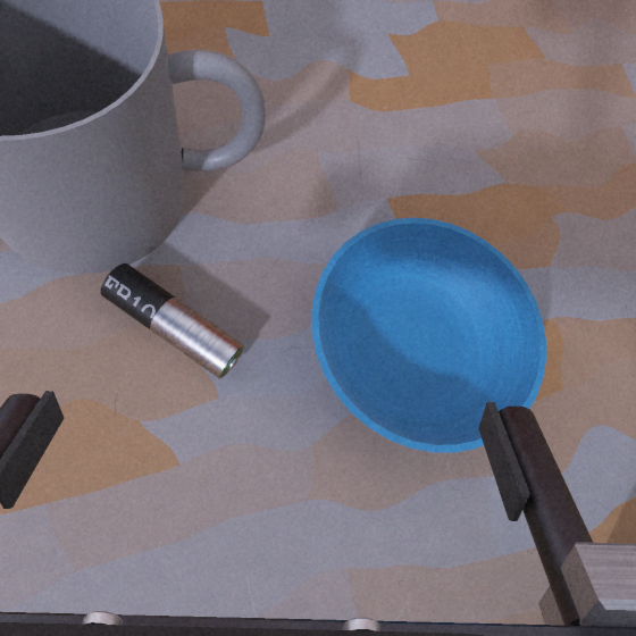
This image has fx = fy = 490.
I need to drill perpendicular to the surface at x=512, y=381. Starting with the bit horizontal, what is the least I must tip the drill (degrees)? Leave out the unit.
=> 31
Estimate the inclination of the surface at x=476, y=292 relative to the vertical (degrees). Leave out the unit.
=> 41
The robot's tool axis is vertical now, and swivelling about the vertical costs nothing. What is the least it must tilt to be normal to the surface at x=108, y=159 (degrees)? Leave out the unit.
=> 90
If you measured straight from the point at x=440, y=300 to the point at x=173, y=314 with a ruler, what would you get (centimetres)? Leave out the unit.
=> 13.1
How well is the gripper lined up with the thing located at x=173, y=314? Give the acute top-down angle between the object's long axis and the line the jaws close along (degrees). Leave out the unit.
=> 32
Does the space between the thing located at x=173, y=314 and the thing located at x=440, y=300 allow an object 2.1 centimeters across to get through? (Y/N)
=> Y
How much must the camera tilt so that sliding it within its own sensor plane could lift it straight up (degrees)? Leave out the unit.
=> 69
